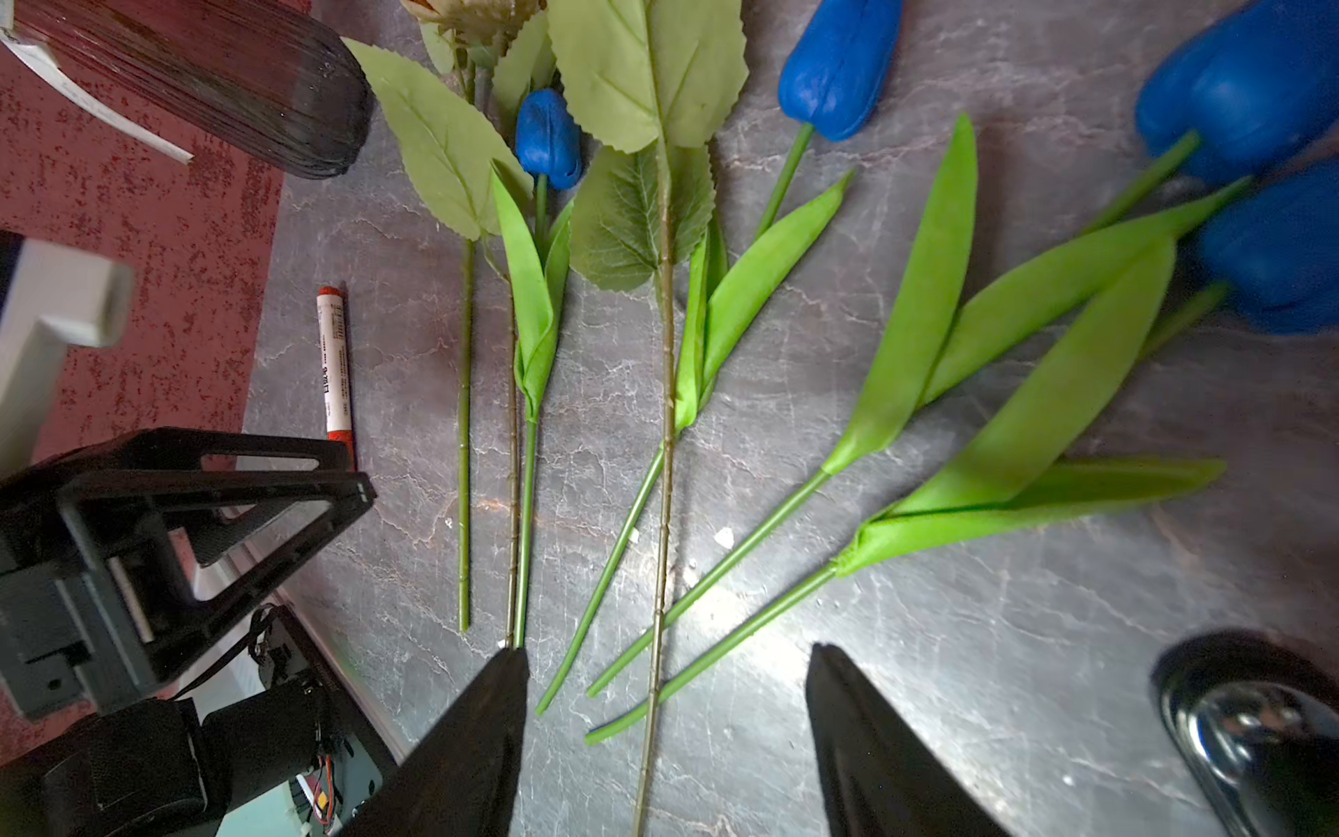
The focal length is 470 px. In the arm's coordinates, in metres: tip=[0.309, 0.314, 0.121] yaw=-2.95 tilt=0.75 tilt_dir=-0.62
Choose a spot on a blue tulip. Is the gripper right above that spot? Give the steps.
Blue tulip: pixel (546, 129)
Where the gripper would land: (809, 561)
Offset right in the picture ≈ -0.113 m
Offset up in the picture ≈ 0.182 m
Picture right, in the arm's axes = (cos(yaw), sin(yaw)) = (cos(-2.95), sin(-2.95)) = (-0.982, -0.190)
Picture up, in the arm's axes = (-sin(yaw), cos(yaw)) = (0.190, -0.982)
Move = offset right × picture right + offset up × picture up = -0.113 × (-0.982, -0.190) + 0.182 × (0.190, -0.982) = (0.146, -0.157) m
New position = tip + move = (0.309, 0.314) + (0.146, -0.157) = (0.455, 0.157) m
Distance to move = √(0.146² + (-0.157)²) = 0.214 m
Lined up (within 0.02 m)? 0.214 ≥ 0.02, so no
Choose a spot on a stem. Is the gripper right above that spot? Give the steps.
Stem: pixel (806, 588)
Where the gripper would land: (809, 561)
Offset right in the picture ≈ 0.000 m
Offset up in the picture ≈ -0.008 m
Picture right, in the arm's axes = (cos(yaw), sin(yaw)) = (cos(-2.95), sin(-2.95)) = (-0.982, -0.190)
Picture up, in the arm's axes = (-sin(yaw), cos(yaw)) = (0.190, -0.982)
Move = offset right × picture right + offset up × picture up = 0.000 × (-0.982, -0.190) + (-0.008) × (0.190, -0.982) = (-0.002, 0.008) m
New position = tip + move = (0.309, 0.314) + (-0.002, 0.008) = (0.307, 0.322) m
Distance to move = √((-0.002)² + 0.008²) = 0.008 m
Lined up (within 0.02 m)? 0.008 < 0.02, so yes
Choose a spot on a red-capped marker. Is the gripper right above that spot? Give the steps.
Red-capped marker: pixel (328, 298)
Where the gripper would land: (809, 561)
Offset right in the picture ≈ -0.359 m
Offset up in the picture ≈ 0.142 m
Picture right, in the arm's axes = (cos(yaw), sin(yaw)) = (cos(-2.95), sin(-2.95)) = (-0.982, -0.190)
Picture up, in the arm's axes = (-sin(yaw), cos(yaw)) = (0.190, -0.982)
Move = offset right × picture right + offset up × picture up = -0.359 × (-0.982, -0.190) + 0.142 × (0.190, -0.982) = (0.380, -0.071) m
New position = tip + move = (0.309, 0.314) + (0.380, -0.071) = (0.689, 0.243) m
Distance to move = √(0.380² + (-0.071)²) = 0.387 m
Lined up (within 0.02 m)? 0.387 ≥ 0.02, so no
